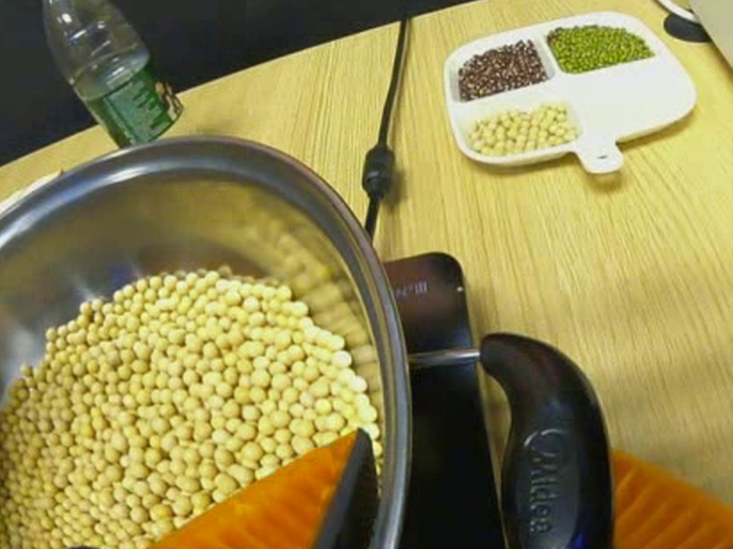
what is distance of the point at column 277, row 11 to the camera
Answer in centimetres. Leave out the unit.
58.2

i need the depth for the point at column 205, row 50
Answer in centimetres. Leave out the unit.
62.4

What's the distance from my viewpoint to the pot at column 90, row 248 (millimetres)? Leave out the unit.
240

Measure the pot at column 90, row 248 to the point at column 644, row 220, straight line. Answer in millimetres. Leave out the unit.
271

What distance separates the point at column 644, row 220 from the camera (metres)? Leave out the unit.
0.279

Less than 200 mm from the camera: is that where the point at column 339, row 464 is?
Yes.

